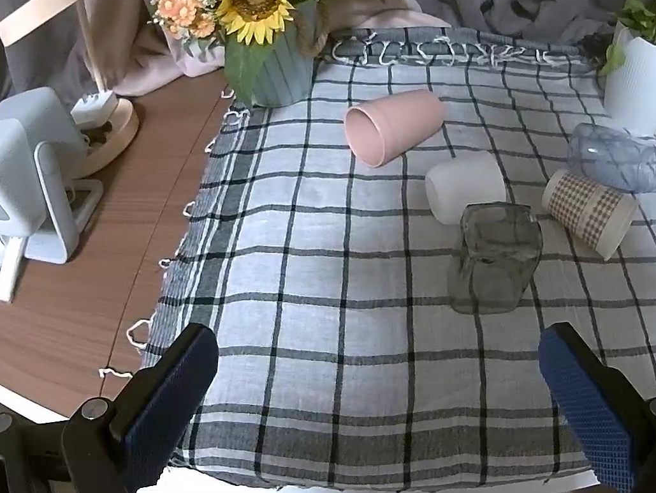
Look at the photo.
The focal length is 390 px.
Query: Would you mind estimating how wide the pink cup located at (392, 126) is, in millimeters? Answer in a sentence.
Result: The width of the pink cup located at (392, 126) is 67 millimeters.
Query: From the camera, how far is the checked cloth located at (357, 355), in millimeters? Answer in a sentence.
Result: The distance between the lens and the checked cloth located at (357, 355) is 315 millimeters.
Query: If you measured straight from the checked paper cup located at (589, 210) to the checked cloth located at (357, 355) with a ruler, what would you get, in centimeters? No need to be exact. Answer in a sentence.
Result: Measured in 3D, the distance from the checked paper cup located at (589, 210) to the checked cloth located at (357, 355) is 26 centimeters.
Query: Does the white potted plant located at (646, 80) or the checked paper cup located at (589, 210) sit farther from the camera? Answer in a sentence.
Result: When the white potted plant located at (646, 80) and the checked paper cup located at (589, 210) are compared by camera distance, the farther is the white potted plant.
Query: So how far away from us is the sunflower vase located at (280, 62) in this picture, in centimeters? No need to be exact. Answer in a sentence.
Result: The sunflower vase located at (280, 62) has a depth from the camera of 49 centimeters.
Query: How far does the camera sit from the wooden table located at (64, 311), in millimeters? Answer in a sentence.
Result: Along the camera's viewing axis, the wooden table located at (64, 311) is 336 millimeters out.
